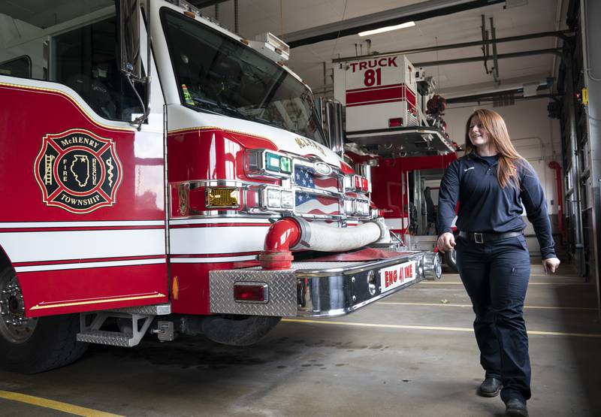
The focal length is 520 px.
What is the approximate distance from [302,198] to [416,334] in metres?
2.04

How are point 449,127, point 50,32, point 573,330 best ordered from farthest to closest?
point 449,127 → point 573,330 → point 50,32

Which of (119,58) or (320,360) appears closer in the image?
(119,58)

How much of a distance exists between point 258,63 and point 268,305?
240cm

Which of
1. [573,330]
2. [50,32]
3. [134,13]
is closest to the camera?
[134,13]

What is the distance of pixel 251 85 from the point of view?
419cm

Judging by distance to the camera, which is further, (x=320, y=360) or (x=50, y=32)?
(x=320, y=360)

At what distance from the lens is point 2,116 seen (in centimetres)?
283

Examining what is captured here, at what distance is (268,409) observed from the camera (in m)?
3.04

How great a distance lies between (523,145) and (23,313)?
62.5ft

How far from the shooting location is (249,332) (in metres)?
3.24

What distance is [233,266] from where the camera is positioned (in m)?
3.16

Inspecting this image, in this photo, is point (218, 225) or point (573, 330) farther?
point (573, 330)

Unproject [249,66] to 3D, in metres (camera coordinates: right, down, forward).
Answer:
(-0.42, -1.17, 4.25)

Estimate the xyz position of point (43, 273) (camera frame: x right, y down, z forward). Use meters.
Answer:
(-1.40, 0.36, 2.83)

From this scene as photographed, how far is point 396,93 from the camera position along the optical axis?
8.94m

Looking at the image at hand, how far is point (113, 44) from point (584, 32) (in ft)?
16.2

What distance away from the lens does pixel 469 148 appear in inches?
128

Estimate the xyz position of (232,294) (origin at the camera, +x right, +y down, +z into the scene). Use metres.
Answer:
(-0.38, 0.48, 2.92)

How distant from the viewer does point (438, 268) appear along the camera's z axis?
441 cm

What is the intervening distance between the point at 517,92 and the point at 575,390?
16372 millimetres

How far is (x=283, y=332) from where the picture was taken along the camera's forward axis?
208 inches

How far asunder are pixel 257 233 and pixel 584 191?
918cm
